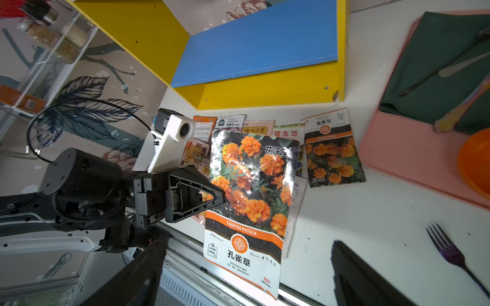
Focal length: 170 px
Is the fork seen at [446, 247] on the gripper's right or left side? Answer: right
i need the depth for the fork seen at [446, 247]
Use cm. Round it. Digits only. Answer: 28
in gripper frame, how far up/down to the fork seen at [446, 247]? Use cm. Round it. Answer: 17 down
